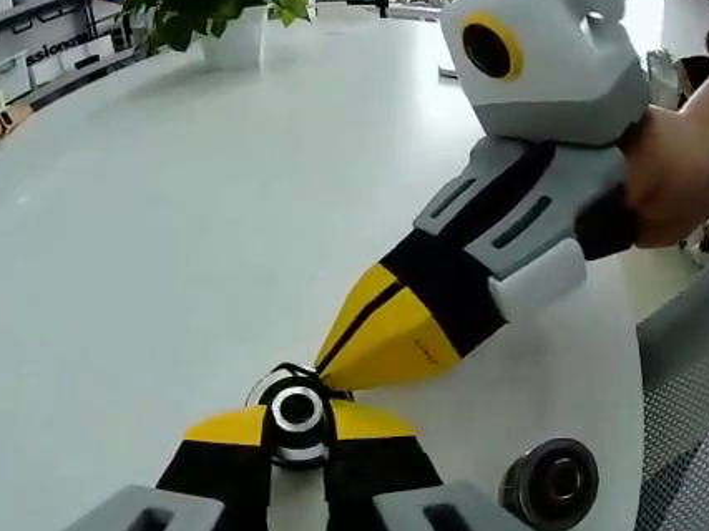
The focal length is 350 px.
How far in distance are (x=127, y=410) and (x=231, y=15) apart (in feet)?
2.08

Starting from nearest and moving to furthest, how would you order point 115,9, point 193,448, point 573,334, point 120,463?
point 193,448
point 120,463
point 573,334
point 115,9

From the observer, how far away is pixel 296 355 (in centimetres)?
16.7

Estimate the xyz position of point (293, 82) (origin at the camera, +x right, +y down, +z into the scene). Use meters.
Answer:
(-0.093, -0.293, 0.501)

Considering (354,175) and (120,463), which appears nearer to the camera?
(120,463)

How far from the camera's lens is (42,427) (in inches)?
4.61

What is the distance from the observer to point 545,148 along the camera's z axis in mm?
123

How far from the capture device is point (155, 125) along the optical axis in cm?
39.6

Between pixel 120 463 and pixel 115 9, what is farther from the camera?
pixel 115 9

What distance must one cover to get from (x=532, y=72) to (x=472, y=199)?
0.06 m

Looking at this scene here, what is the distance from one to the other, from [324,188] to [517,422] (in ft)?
0.70

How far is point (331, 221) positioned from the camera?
242mm

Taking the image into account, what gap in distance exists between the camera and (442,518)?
54 mm

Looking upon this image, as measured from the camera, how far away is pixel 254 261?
0.21m

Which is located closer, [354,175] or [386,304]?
[386,304]

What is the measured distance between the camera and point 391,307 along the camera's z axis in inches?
4.67

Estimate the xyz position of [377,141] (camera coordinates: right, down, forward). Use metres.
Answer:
(0.025, -0.123, 0.335)

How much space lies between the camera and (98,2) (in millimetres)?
1544

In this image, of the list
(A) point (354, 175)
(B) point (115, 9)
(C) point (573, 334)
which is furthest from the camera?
(B) point (115, 9)

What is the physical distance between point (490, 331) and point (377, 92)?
438mm

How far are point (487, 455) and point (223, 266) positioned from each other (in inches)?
7.17

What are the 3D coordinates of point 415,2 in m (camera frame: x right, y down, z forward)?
(0.849, -3.149, 3.340)

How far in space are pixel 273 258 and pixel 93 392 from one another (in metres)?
0.14
